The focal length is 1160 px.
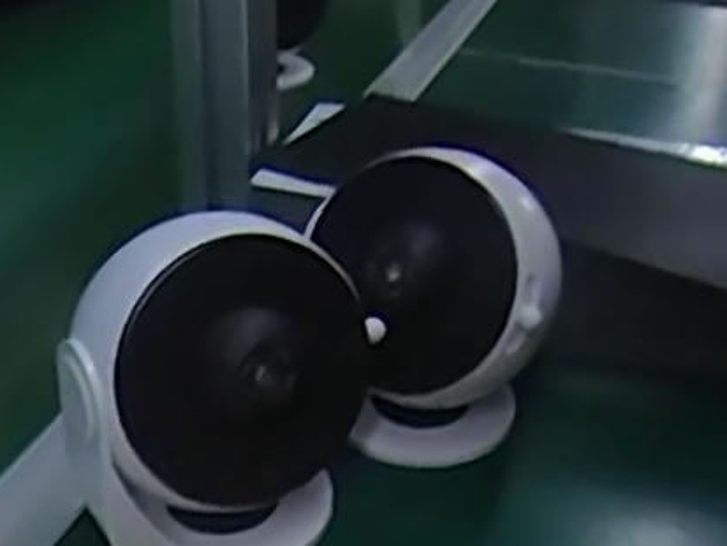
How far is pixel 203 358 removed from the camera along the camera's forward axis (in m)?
0.426

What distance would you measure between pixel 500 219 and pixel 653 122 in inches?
24.84

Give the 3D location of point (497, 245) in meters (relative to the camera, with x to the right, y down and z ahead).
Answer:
(0.053, -0.011, 0.460)

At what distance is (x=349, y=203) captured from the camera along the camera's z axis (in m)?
0.480

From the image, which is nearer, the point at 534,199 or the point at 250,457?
the point at 250,457

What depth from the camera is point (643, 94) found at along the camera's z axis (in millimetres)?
1018

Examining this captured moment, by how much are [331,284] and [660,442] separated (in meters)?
0.205

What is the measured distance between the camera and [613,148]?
0.634 meters

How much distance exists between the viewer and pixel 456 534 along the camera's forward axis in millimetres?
471

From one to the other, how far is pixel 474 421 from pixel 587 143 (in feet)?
0.677

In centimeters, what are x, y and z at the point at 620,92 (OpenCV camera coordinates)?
(23.0, -16.1, 103.2)

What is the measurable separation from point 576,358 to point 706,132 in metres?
0.629

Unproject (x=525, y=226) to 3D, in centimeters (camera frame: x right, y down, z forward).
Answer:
(6.6, -1.9, 47.0)

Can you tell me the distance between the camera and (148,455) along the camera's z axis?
40.1 centimetres

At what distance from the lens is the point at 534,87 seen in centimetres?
107.9

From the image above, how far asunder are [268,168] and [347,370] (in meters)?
0.162

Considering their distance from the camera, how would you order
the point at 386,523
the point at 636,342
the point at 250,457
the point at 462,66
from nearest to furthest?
1. the point at 250,457
2. the point at 386,523
3. the point at 636,342
4. the point at 462,66

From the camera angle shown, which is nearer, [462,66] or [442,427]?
[442,427]

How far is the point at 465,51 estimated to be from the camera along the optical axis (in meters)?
1.023

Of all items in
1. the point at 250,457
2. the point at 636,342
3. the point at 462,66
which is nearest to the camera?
the point at 250,457

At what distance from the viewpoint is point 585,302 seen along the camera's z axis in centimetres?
54.0

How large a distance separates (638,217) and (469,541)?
0.229 meters

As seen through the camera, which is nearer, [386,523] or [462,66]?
[386,523]
